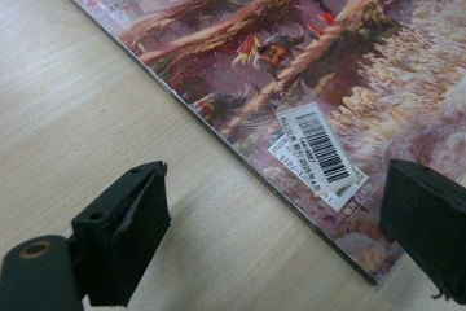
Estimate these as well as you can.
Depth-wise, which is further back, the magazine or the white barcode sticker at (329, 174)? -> From the camera's viewpoint, the farther of the magazine and the white barcode sticker at (329, 174) is the magazine.
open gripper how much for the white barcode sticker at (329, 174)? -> The white barcode sticker at (329, 174) measures 1.9 cm across.
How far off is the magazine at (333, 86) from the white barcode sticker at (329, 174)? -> A straight line from the white barcode sticker at (329, 174) to the magazine at (333, 86) would be 4.5 cm long.
